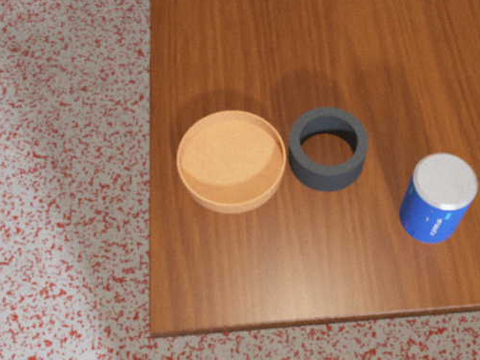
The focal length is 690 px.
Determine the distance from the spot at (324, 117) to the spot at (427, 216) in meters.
0.196 m
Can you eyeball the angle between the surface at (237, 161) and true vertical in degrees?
90°
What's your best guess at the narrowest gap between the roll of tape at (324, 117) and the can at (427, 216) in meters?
0.066 m
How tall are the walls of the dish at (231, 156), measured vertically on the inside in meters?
0.020 m
